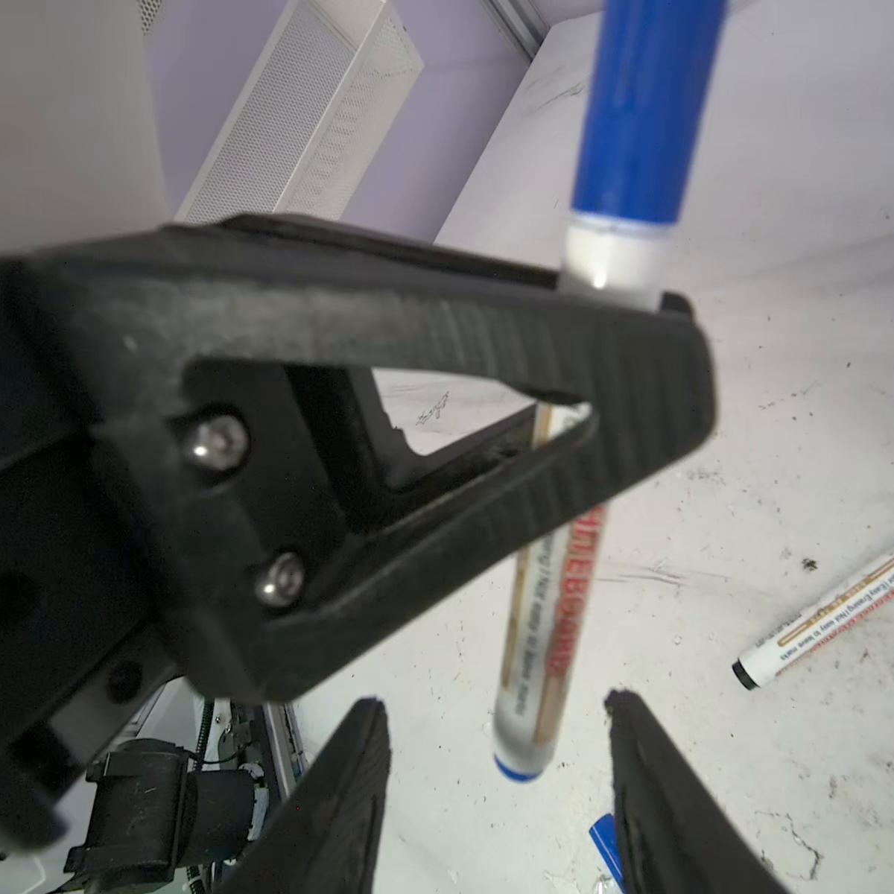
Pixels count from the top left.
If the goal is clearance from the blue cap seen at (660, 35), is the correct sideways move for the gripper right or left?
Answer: Left.
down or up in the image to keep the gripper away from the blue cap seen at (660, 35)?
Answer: Down.
